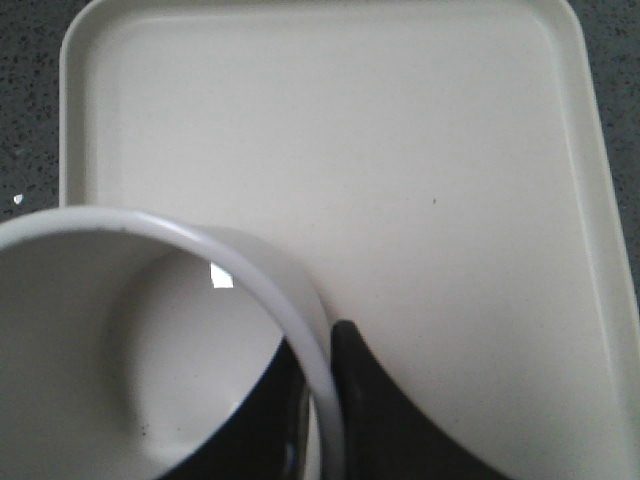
### How far apart, point to point, are the plate at pixel (420, 161) and the spot at (202, 176) (cm)?
Straight line: 9.4 cm.

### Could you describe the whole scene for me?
A white cup or mug is seen from above at the lower left, very close to the camera, over a pale tray with raised edges. The tray rests on a dark, speckled surface. Something dark, probably part of the gripper, shows at the bottom near the cup's rim.

### quick check: the plate at pixel (420, 161) or the spot at (113, 292) closer to cam?
The spot at (113, 292) is nearer the lens.

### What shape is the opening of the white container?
Round

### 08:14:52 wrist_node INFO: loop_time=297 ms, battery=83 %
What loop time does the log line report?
297 ms

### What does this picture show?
It shows a close view down onto a white cup-like container over a pale, shallow tray on a dark speckled surface.

### What is the direct line distance between the spot at (281, 89) and the spot at (554, 82) (cm)?
Around 12.3 cm.

